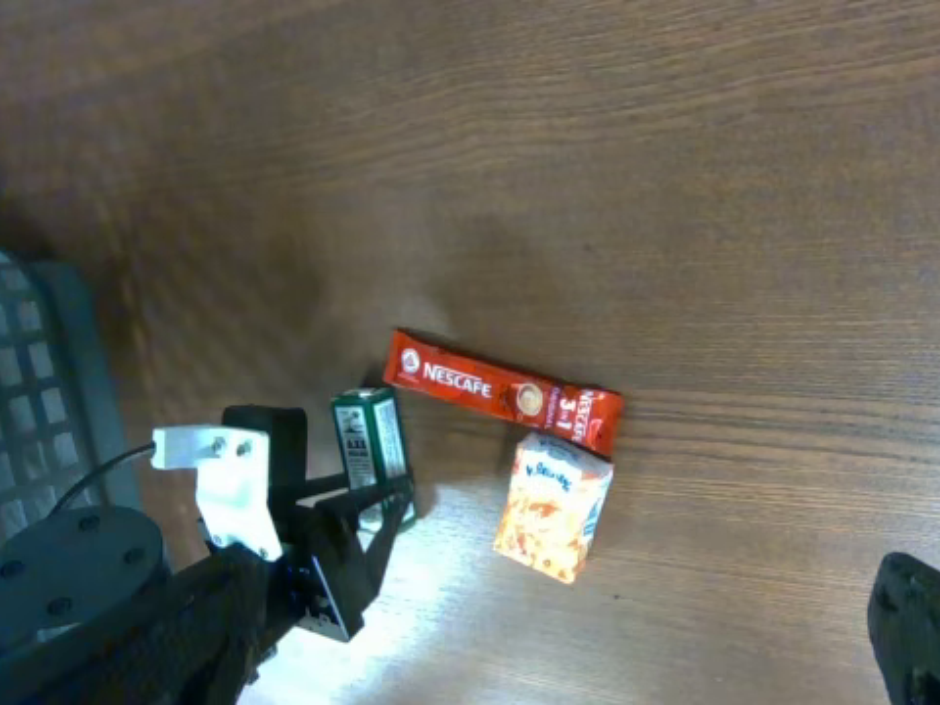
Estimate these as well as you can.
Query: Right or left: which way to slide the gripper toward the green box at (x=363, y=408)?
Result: I'm going with left.
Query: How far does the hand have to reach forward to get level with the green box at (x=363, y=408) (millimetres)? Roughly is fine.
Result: Approx. 269 millimetres.
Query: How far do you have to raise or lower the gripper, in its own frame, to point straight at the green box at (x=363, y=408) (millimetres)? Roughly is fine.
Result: It's 124 millimetres down.
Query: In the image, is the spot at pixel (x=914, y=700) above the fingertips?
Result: No.
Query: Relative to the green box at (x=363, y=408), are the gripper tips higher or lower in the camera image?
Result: In the camera image, the gripper tips appear lower than the green box at (x=363, y=408).
